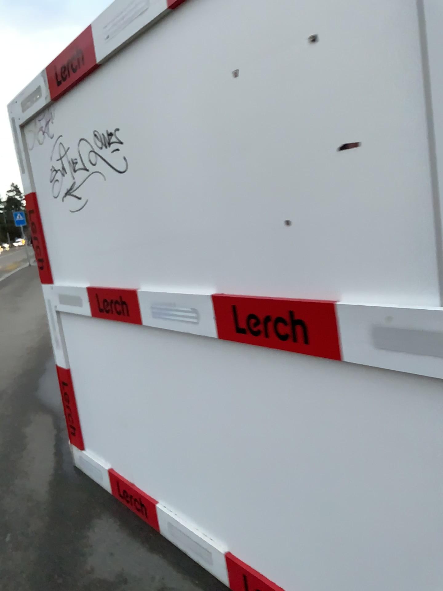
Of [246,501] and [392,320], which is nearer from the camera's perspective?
[392,320]

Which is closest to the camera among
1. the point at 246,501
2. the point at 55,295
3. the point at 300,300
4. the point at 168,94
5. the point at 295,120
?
the point at 295,120

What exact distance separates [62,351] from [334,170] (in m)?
2.16

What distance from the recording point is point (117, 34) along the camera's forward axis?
166 cm

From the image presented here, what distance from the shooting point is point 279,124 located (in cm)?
123

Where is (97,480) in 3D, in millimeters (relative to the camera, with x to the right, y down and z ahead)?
(-691, 1068, 2758)

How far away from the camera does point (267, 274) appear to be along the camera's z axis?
1374 mm

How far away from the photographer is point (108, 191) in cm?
204

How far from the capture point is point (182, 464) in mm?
2010

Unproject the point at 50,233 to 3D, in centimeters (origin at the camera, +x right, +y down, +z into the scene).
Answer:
(-93, -31, 270)

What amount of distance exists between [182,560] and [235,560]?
34 centimetres

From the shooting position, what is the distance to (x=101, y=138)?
6.52 feet

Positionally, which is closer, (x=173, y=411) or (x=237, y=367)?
(x=237, y=367)

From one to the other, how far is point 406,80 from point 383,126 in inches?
3.7

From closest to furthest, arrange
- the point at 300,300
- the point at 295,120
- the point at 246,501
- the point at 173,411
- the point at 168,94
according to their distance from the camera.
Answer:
1. the point at 295,120
2. the point at 300,300
3. the point at 168,94
4. the point at 246,501
5. the point at 173,411

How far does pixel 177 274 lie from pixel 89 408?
135 centimetres

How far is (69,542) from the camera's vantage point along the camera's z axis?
88.7 inches

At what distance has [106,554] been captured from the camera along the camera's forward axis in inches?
84.4

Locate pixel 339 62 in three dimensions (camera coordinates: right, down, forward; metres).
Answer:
(0.26, -0.49, 1.06)

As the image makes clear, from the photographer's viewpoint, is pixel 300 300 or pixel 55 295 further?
pixel 55 295

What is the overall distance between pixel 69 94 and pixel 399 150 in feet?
5.31

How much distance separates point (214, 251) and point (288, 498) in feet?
2.59

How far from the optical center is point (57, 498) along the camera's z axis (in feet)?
8.68
